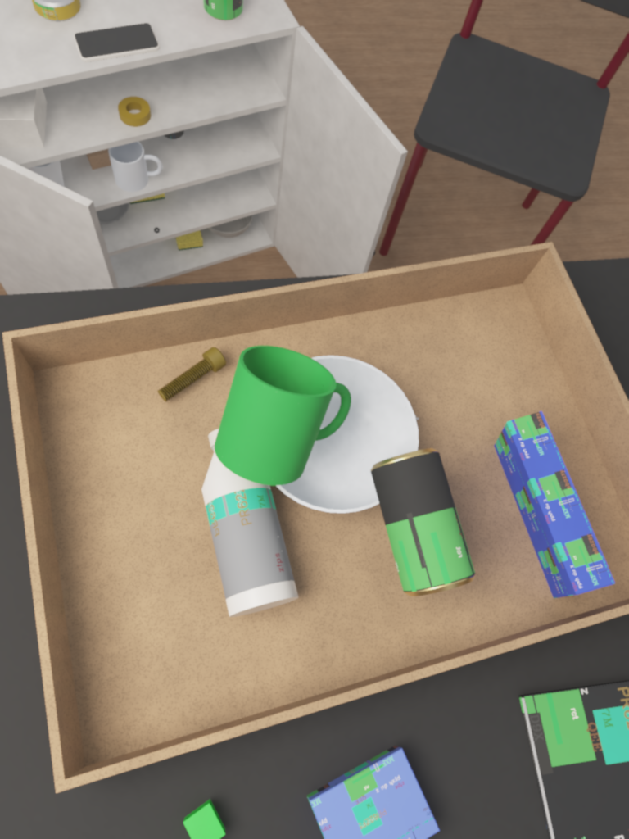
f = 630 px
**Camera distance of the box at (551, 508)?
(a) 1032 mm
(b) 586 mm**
(b) 586 mm

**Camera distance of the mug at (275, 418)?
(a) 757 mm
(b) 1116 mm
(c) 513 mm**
(c) 513 mm

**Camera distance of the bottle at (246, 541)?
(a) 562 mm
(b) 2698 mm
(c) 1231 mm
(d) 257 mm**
(a) 562 mm

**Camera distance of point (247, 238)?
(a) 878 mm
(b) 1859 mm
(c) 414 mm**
(b) 1859 mm

